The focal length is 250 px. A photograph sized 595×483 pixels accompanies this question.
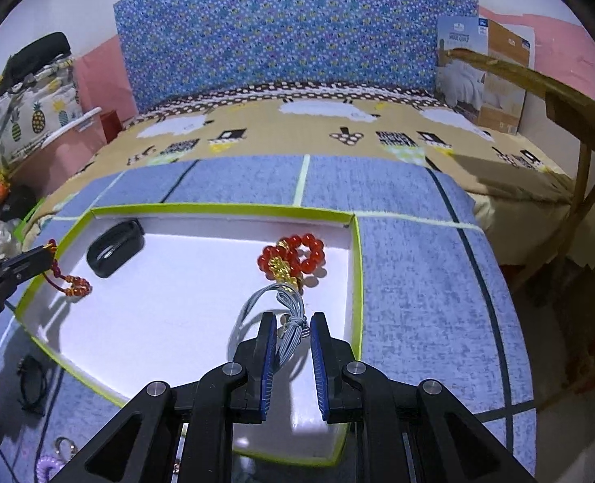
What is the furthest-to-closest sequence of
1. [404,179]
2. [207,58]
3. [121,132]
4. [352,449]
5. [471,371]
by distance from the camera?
[207,58] → [121,132] → [404,179] → [471,371] → [352,449]

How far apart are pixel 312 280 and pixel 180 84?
141.0cm

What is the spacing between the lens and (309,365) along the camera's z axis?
4.94 inches

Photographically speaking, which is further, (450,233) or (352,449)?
(450,233)

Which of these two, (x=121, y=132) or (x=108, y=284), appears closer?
(x=108, y=284)

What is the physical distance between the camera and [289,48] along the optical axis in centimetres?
95.4

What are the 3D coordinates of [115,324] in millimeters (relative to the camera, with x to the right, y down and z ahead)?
(-136, 60, 142)

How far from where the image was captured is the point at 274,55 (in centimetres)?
98.1

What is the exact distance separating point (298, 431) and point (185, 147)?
0.647 metres

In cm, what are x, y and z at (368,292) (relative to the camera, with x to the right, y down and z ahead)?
(4.7, 3.3, 15.8)

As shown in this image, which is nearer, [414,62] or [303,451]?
[303,451]

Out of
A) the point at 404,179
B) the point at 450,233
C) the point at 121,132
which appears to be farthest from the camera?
the point at 121,132

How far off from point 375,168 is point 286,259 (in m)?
0.186

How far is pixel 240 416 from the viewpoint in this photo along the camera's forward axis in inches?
2.26

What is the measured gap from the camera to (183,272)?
0.177m

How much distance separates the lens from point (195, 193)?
261 mm

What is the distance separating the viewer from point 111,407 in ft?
0.316

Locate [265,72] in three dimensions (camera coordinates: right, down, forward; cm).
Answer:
(-15.6, -86.2, 104.4)

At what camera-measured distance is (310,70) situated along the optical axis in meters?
1.039

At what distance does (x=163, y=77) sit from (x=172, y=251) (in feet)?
4.522

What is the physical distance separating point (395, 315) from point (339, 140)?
0.484m

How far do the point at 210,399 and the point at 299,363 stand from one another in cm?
7.7

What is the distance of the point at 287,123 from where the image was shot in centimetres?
65.1
